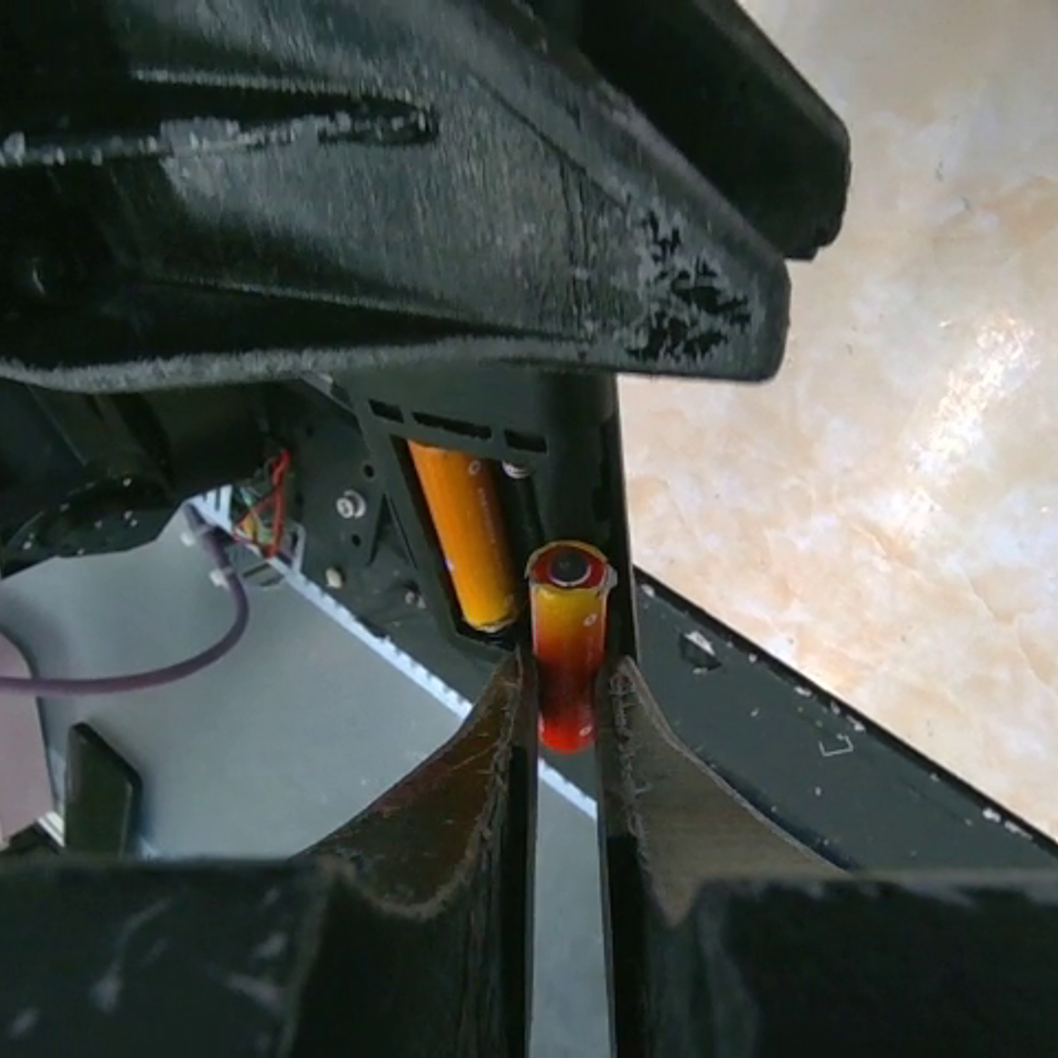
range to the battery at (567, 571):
12.5 cm
